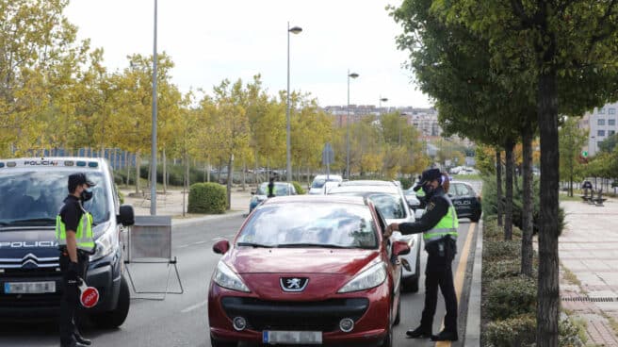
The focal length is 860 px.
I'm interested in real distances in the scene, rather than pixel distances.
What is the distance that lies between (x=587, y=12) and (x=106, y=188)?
18.9 feet

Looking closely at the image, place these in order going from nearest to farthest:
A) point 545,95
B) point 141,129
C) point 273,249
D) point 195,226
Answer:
point 545,95, point 273,249, point 195,226, point 141,129

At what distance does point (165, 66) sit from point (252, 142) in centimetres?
1322

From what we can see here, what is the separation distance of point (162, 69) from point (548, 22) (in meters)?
39.8

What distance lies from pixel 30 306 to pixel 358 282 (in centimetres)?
351

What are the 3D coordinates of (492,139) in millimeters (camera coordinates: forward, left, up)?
(16891, -3617, 679)

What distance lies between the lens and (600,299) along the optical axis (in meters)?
11.8

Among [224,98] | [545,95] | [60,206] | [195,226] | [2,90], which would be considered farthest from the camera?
[224,98]

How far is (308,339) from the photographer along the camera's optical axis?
277 inches

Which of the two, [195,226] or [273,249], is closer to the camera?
[273,249]

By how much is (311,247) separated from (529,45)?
107 inches

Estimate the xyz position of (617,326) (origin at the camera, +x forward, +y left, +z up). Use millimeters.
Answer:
(9320, -3361, -1668)

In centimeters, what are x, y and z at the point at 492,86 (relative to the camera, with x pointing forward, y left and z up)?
(1255, -269, 128)

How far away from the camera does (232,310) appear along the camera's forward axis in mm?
7156

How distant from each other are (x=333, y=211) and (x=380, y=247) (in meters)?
0.80

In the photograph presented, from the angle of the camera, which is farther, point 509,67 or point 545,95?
point 509,67

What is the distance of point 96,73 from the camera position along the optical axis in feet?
143

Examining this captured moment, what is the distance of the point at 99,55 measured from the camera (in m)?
43.2

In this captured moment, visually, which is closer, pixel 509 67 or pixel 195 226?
pixel 509 67

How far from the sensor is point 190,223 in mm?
30375

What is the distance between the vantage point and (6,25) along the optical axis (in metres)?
22.1

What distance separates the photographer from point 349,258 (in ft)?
25.1

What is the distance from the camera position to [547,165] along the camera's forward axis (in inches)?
253
